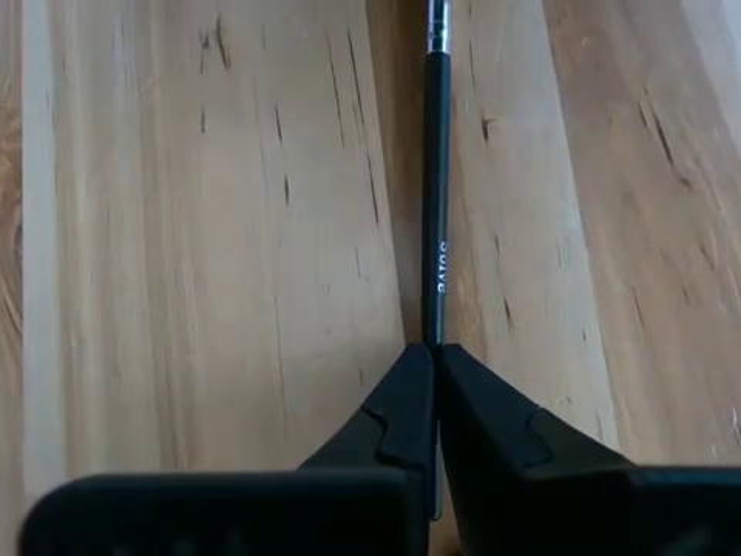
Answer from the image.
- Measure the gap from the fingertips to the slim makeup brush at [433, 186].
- 4.2 centimeters
